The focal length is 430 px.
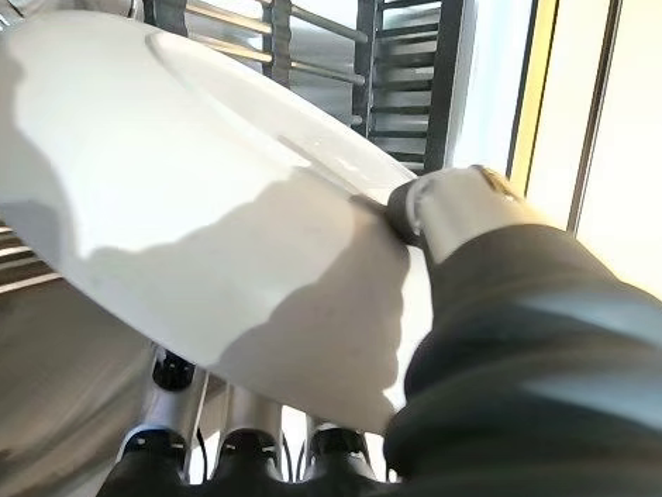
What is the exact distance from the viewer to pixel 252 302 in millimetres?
81

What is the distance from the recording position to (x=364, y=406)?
8.9cm

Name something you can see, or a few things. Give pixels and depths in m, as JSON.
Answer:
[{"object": "plate", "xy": [159, 211], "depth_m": 0.078}]

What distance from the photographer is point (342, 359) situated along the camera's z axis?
0.087 m

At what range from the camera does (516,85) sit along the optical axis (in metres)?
0.333

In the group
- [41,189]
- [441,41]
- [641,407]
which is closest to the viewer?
[641,407]

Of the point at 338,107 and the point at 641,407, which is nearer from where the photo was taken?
the point at 641,407

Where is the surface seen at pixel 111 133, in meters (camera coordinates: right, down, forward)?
(-0.041, -0.022, 0.078)

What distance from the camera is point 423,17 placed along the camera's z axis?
349 millimetres

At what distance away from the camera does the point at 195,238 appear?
7.9 cm

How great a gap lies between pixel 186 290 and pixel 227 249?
11 millimetres

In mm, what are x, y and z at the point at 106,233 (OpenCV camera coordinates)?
(-41, -3, 75)

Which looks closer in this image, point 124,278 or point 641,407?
point 641,407

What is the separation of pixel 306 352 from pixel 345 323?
1.0 centimetres

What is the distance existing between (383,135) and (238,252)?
0.320 m

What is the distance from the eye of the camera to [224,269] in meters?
0.080

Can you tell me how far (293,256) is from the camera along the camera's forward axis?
8.6 centimetres
